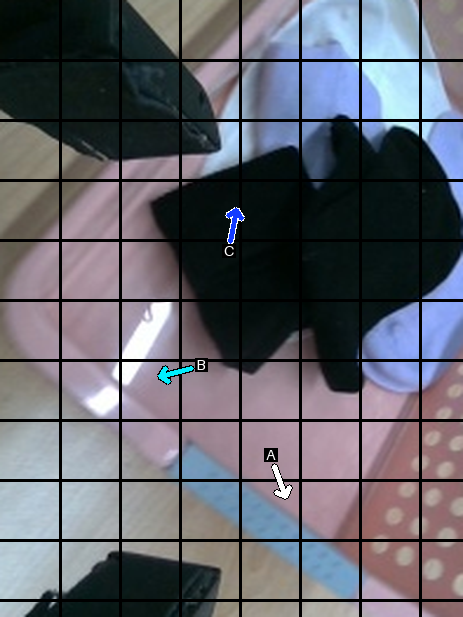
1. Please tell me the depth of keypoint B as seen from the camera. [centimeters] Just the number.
22.8
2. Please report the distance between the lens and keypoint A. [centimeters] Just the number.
24.8
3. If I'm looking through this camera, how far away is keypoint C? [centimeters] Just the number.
21.9
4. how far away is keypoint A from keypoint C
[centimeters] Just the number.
13.9
